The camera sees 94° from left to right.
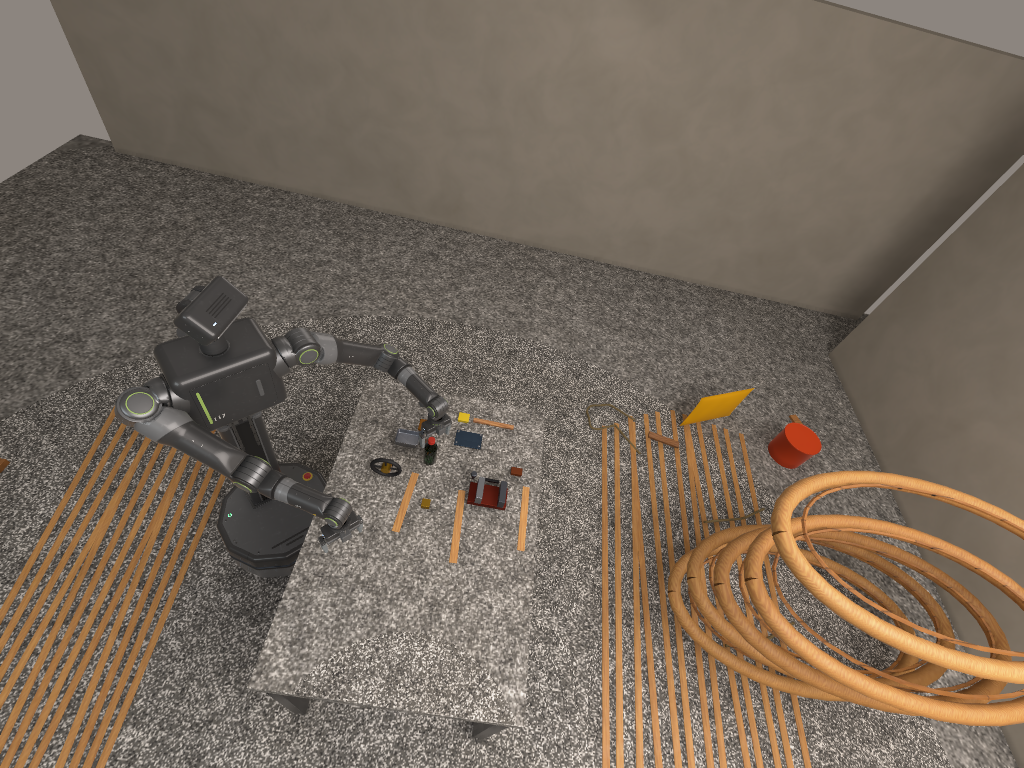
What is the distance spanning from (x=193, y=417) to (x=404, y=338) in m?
2.155

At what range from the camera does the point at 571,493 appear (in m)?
2.992

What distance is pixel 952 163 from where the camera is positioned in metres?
3.693

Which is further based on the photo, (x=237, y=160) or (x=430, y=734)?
(x=237, y=160)

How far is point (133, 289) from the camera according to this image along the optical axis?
3345 millimetres

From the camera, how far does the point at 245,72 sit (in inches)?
145.43

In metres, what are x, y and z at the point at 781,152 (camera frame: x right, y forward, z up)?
(2.102, 3.753, 1.806)

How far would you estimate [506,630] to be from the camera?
5.555ft

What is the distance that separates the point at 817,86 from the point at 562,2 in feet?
6.186

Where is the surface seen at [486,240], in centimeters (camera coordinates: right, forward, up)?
(-24.0, 452.2, 134.9)

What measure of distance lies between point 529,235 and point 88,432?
3534mm

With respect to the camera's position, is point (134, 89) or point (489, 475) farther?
point (134, 89)

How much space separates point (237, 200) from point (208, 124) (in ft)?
2.017

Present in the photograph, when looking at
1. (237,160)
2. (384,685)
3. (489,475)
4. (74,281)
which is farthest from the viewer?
(237,160)

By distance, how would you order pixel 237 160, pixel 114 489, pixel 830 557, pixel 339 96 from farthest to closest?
pixel 237 160 > pixel 339 96 > pixel 830 557 > pixel 114 489

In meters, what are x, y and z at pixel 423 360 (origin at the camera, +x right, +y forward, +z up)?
(-0.633, 3.443, 0.168)

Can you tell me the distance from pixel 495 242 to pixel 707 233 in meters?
1.925

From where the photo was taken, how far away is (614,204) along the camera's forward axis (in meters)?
4.207

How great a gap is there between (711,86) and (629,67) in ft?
2.005

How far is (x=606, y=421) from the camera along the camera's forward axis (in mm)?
3412

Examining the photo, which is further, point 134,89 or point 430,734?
point 134,89

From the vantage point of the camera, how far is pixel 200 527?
2447 mm

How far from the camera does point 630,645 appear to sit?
2.494 metres
